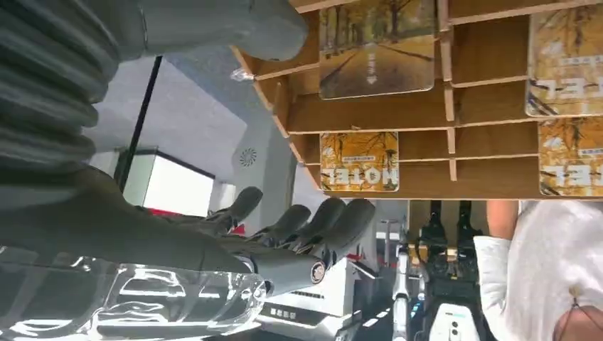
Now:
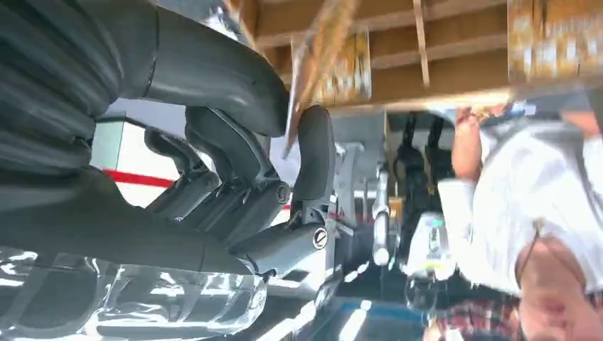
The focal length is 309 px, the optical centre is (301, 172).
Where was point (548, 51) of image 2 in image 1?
[581, 170]
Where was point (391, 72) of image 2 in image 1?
[419, 168]
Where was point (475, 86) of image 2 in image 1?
[505, 190]
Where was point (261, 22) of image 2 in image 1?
[292, 119]
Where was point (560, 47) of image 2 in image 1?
[594, 169]
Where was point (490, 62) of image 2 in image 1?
[519, 169]
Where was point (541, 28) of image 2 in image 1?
[573, 148]
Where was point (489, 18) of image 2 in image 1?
[519, 131]
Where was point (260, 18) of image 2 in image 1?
[292, 116]
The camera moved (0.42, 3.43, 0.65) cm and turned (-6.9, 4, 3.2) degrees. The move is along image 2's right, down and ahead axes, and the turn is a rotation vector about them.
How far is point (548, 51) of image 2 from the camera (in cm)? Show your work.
Same point in image 1: (581, 170)
Lens distortion: small
With the camera's turn undone = (581, 170) rotated by (6.9, -4, -3.2) degrees = (545, 119)
Shift in y = 119 − 51 = 68 px
Pixels from centre = 119 − 172 = -53 px
Depth = (focal length × move down − pixels from centre × move ahead) ÷ shift = (309 × 3.43 − (-53) × 0.65) ÷ 68 = (1059.87 − (-34.45)) ÷ 68 = 1094.32 ÷ 68 = 16.1 cm
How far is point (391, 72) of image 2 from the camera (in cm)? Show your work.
Same point in image 1: (419, 168)
Lens distortion: small
With the camera's turn undone = (419, 168) rotated by (6.9, -4, -3.2) degrees = (394, 125)
Shift in y = 125 − 72 = 53 px
Pixels from centre = 125 − 172 = -47 px
Depth = (focal length × move down − pixels from centre × move ahead) ÷ shift = (309 × 3.43 − (-47) × 0.65) ÷ 53 = (1059.87 − (-30.55)) ÷ 53 = 1090.42 ÷ 53 = 20.6 cm
